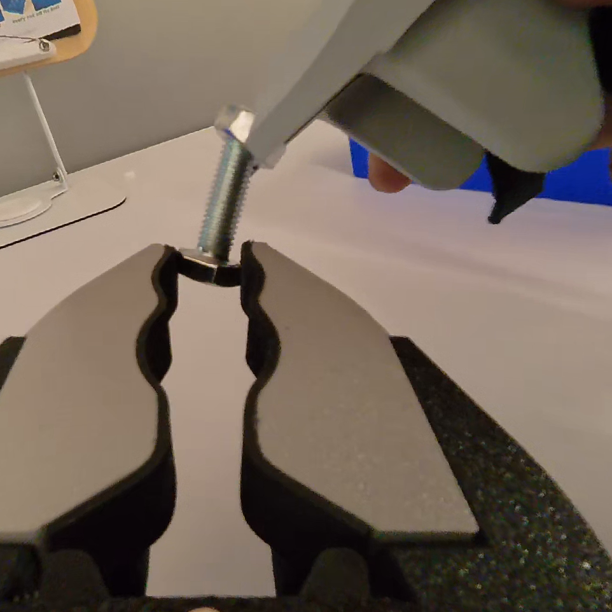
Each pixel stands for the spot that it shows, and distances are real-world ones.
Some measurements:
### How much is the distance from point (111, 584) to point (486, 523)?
15.6 centimeters

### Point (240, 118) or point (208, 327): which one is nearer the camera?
Point (240, 118)

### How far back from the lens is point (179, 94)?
72.5 centimeters

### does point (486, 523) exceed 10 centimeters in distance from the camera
No

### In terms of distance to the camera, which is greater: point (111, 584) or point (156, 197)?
Point (156, 197)

